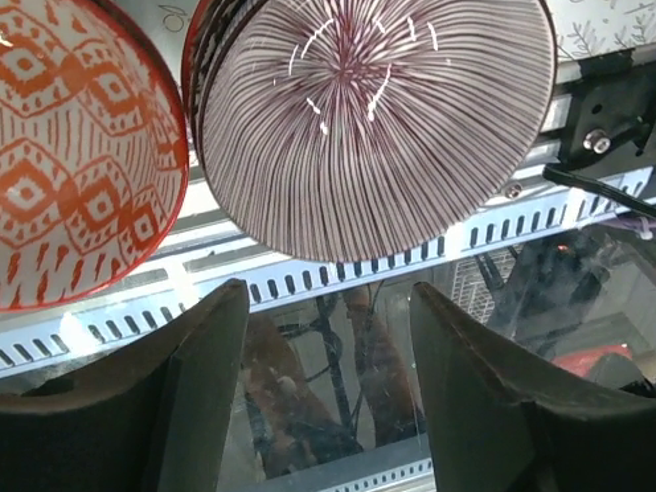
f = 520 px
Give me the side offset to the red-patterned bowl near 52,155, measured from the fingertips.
Left: 10.2 cm.
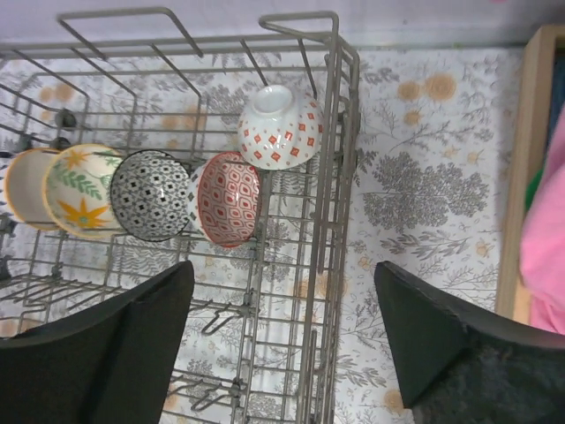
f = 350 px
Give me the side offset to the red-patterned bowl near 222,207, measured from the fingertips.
Left: 8.9 cm.
